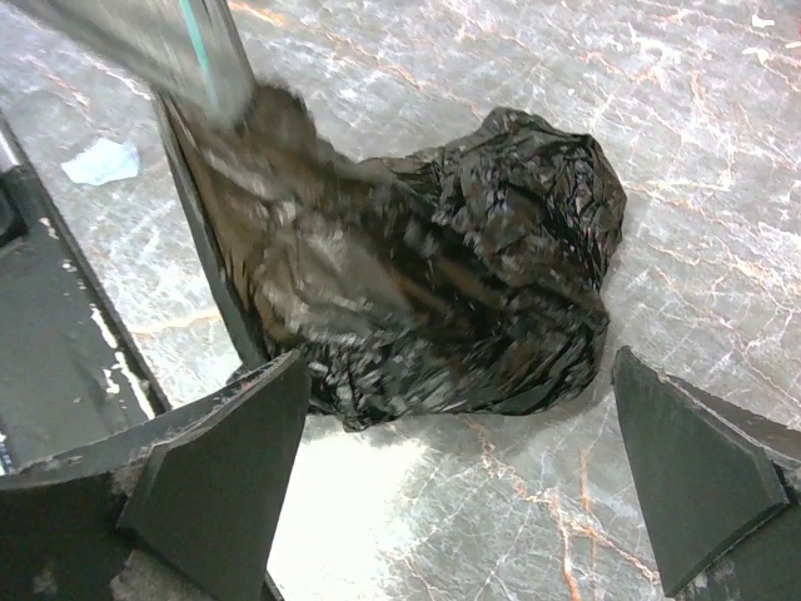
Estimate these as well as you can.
Determine whether the black trash bag located at column 414, row 266 is positioned to the right of the gripper in the frame. (yes/no)

no

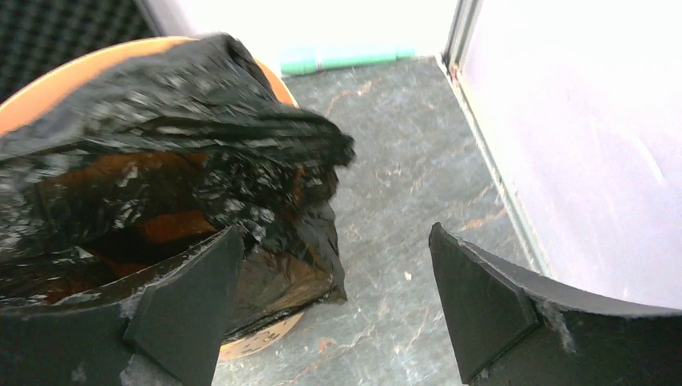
Determine whether the black trash bag located at column 154, row 133 is positioned to the right of the gripper in the frame. (yes/no)

no

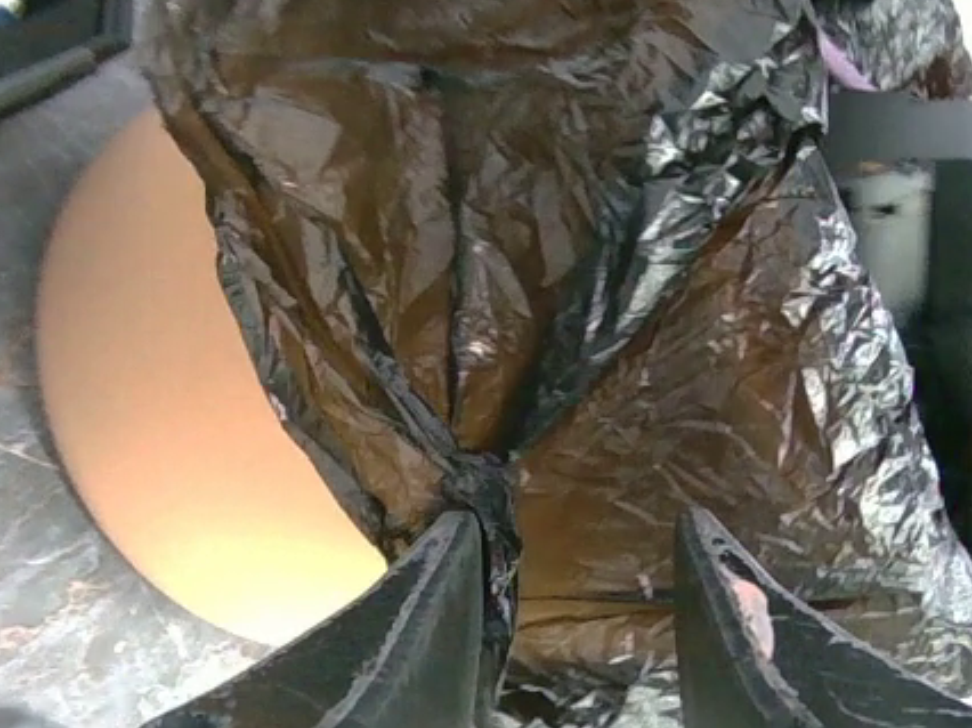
Determine whether the trash bag located at column 487, row 71 is positioned to the right of the gripper in the frame. (yes/no)

no

